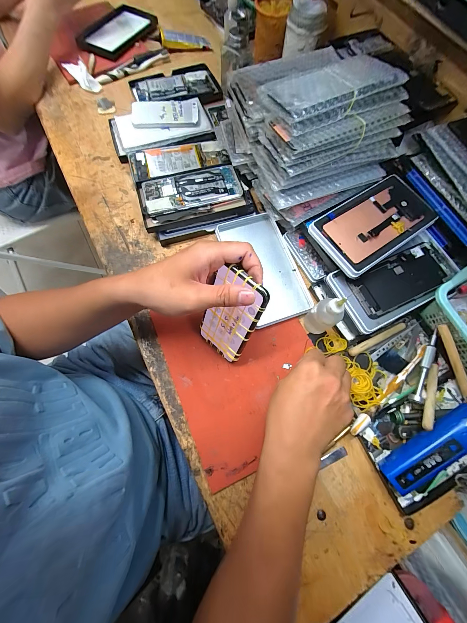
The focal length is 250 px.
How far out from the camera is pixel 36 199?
652 mm

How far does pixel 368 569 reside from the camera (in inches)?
11.42

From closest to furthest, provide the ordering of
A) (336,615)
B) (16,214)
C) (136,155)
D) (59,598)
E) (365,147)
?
(59,598)
(336,615)
(365,147)
(136,155)
(16,214)

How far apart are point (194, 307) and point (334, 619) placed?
379 millimetres

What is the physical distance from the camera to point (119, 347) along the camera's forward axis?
46.7 cm

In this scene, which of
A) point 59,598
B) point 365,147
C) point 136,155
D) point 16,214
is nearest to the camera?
point 59,598

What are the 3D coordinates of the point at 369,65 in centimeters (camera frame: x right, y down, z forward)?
(17.2, -31.0, 30.7)

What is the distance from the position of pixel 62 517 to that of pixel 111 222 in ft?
1.294

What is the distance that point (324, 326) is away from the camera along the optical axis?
0.341 m

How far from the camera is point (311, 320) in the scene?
1.165 ft

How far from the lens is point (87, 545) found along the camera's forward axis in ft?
0.711

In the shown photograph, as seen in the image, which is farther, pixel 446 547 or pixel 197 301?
pixel 446 547

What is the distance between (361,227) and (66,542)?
1.530 ft

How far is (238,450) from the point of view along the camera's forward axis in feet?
1.055

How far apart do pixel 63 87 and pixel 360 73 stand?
22.38 inches

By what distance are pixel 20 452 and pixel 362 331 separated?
16.45 inches

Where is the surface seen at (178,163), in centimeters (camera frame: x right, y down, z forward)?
(-9.8, -26.2, 43.7)

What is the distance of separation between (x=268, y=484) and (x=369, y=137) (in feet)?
1.424

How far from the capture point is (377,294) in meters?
0.363

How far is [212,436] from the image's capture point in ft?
1.072

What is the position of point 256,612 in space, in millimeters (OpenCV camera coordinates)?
(19, 249, 209)

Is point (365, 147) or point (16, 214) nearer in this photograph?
point (365, 147)

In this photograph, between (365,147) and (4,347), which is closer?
(4,347)
